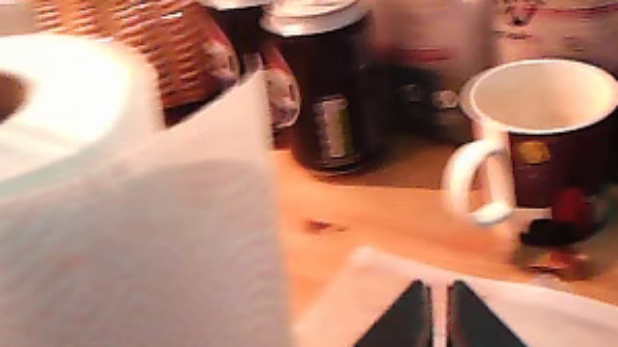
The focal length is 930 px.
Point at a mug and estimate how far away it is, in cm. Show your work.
Position in the image: (540, 110)
Edges: (518, 236), (542, 60)
Size in the image = sqrt((542 - 518)^2 + (236 - 60)^2) = 178 px
True size ≈ 10.4 cm
Depth = focal length * true size / size in the image = 930 * 10.4 / 178 = 54.3 cm
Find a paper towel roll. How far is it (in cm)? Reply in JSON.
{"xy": [40, 300], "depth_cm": 21.2}
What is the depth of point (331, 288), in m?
0.506
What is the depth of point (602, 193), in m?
0.523
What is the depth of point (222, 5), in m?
0.595
